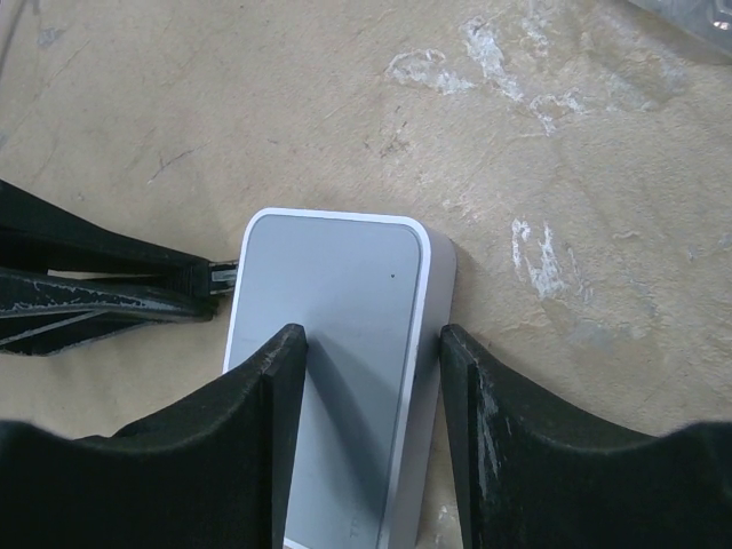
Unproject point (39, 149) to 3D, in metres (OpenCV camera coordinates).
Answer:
(-0.184, -0.070, 0.282)

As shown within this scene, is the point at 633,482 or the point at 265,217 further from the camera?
the point at 265,217

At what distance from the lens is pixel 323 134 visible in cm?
18.6

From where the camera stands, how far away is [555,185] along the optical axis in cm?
14.3

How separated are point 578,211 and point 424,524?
10.5 cm

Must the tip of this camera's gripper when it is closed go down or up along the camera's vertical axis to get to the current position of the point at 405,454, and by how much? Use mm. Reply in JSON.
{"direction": "down", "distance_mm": 22}

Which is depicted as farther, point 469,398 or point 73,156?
point 73,156

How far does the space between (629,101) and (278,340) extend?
0.386 feet

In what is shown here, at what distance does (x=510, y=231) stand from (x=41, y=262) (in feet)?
0.525

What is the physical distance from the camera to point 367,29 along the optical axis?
181 millimetres

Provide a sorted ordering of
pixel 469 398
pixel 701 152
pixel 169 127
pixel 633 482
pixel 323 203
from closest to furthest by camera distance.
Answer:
pixel 633 482
pixel 469 398
pixel 701 152
pixel 323 203
pixel 169 127

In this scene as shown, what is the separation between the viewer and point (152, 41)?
0.242 m

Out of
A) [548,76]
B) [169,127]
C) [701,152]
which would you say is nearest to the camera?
[701,152]

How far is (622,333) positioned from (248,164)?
15.0 cm

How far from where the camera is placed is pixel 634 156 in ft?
0.439

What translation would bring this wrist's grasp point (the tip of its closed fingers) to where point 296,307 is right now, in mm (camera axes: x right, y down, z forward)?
(-23, -18, 8)

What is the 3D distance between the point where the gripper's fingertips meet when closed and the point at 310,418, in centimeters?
2.3

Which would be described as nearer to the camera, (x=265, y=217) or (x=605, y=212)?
(x=605, y=212)

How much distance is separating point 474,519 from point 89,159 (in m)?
0.254

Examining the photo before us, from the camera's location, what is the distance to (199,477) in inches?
2.41

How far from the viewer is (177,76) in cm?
23.0

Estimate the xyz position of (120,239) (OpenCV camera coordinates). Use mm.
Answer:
(-88, -12, 180)

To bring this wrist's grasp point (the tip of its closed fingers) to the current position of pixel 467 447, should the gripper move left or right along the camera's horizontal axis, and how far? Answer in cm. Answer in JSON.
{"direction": "right", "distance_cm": 1.9}

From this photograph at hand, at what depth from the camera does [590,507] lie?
0.049m

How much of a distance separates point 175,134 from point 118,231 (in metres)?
0.056

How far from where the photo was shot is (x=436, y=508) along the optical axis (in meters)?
0.151

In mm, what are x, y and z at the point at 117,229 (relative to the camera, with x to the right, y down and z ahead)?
(-119, -22, 240)
